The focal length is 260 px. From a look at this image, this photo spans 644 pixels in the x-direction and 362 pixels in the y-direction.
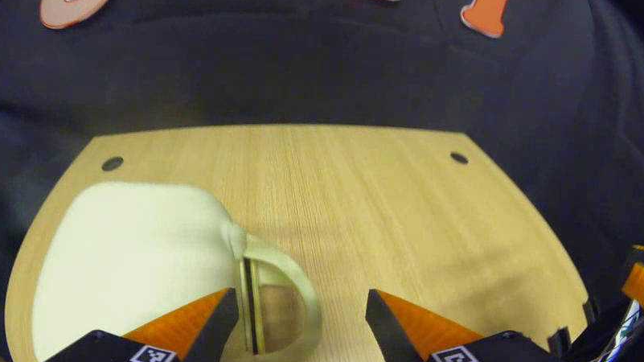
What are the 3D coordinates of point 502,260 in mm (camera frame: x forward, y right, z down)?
(412, 378, 180)

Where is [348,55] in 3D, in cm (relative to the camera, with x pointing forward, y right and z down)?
(47.4, 5.9, -29.3)

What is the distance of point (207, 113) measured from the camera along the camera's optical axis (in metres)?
0.521

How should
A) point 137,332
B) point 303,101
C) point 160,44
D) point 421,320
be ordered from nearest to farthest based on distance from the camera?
point 137,332, point 421,320, point 160,44, point 303,101

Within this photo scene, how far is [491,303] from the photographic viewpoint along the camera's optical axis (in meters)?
0.343

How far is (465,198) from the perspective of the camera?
1.812 feet

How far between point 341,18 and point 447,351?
549 mm

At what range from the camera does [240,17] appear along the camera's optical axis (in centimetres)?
37.5

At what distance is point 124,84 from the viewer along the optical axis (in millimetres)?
400

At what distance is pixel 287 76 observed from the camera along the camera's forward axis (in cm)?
50.2

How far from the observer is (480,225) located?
489 millimetres

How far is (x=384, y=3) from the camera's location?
0.382 m

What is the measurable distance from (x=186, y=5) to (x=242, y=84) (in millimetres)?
236

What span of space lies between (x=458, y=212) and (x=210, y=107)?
614mm

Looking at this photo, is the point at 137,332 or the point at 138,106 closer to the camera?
the point at 137,332

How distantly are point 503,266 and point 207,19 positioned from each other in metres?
0.793

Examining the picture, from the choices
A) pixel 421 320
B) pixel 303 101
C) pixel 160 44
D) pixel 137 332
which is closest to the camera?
pixel 137 332

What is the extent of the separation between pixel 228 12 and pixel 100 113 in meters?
0.410

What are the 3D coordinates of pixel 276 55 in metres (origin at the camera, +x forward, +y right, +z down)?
(0.457, -0.087, -0.290)

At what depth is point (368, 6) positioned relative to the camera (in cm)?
38.9

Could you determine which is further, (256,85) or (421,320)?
(256,85)

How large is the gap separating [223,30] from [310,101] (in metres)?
0.266

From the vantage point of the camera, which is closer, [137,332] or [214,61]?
[137,332]
